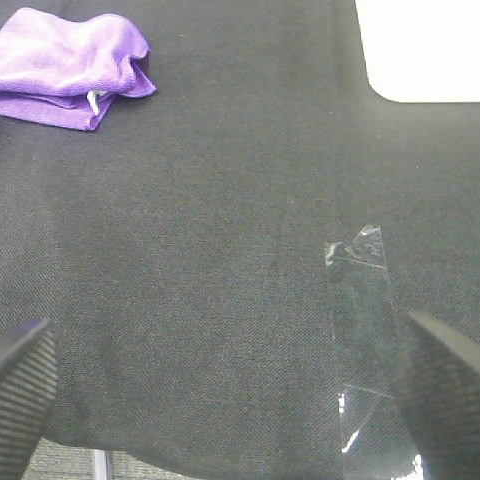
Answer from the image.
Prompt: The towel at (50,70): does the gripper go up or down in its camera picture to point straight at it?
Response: Up

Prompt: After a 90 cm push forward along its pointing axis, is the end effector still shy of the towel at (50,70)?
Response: No

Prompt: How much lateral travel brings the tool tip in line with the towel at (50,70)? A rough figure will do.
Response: Left: 15 cm

